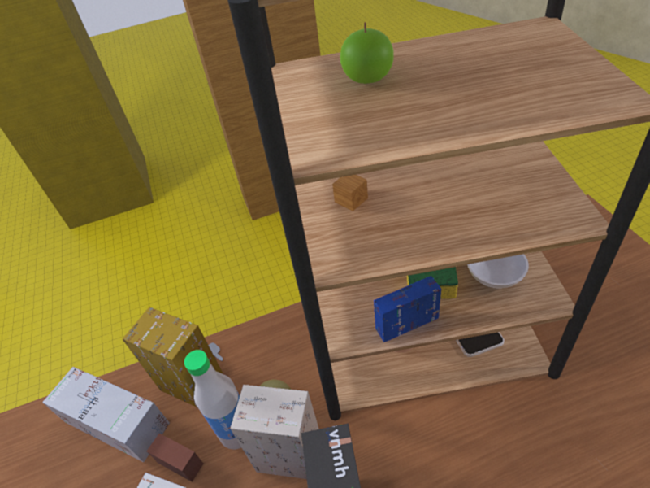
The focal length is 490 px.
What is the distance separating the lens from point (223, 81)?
6.398 feet

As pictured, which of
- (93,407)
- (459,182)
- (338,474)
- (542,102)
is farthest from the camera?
(93,407)

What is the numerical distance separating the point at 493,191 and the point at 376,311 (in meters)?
0.23

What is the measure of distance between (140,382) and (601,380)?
80.5 cm

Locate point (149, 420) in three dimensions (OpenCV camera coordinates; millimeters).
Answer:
(-283, 285, 795)

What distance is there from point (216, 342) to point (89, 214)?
1.94 meters

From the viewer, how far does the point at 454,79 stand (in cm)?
55.7

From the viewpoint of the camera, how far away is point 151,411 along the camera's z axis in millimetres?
794

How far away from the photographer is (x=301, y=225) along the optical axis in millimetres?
501

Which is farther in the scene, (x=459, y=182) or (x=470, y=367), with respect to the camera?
(x=470, y=367)

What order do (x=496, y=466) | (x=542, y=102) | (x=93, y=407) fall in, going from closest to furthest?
1. (x=542, y=102)
2. (x=496, y=466)
3. (x=93, y=407)

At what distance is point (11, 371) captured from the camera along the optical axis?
2.01 meters

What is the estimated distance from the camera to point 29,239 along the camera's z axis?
257.4 centimetres

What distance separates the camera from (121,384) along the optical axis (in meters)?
0.92

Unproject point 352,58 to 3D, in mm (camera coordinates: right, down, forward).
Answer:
(30, -202, 536)

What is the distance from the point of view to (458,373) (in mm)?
844

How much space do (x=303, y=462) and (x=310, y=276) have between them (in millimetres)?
316

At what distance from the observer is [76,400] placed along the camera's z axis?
81.2 centimetres

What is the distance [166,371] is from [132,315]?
1.48 m

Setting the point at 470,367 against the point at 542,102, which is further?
the point at 470,367

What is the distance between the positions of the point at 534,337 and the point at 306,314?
0.48 meters

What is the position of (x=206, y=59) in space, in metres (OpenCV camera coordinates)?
(-0.448, -0.698, 1.870)
